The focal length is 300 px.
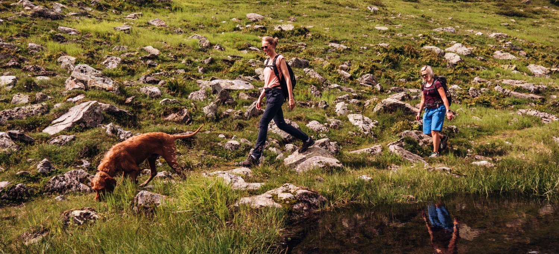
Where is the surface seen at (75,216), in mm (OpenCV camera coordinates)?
(-2998, 1309, 4414)

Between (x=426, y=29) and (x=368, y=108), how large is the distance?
20273mm

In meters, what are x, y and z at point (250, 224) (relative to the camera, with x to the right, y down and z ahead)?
(-0.38, 1.29, 3.97)

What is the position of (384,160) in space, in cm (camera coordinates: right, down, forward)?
(287, 92, 822)

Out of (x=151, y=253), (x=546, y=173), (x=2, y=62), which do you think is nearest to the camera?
(x=151, y=253)

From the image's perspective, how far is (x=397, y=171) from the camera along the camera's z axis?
6688 millimetres

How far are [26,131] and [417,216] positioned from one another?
9.87 meters

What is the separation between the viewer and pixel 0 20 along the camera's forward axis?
16047mm

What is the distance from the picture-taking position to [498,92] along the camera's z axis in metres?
14.7

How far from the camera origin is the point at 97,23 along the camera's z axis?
19.6 m

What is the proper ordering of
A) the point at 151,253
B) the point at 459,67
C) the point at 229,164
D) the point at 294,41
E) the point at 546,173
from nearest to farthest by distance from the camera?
the point at 151,253
the point at 546,173
the point at 229,164
the point at 459,67
the point at 294,41

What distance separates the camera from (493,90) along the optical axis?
49.2 ft

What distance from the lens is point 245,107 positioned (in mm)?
11562

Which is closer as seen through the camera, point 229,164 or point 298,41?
point 229,164

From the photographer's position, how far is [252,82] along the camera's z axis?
46.0 ft

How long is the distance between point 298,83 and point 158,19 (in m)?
13.5

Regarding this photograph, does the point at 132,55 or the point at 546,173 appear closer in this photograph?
the point at 546,173

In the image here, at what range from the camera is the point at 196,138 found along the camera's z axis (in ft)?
29.4

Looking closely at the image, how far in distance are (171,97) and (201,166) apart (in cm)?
471

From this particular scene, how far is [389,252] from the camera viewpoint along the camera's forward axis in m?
3.27

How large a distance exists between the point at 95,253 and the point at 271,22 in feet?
79.9

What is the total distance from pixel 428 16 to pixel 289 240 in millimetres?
37517

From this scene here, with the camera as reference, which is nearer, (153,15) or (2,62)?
(2,62)
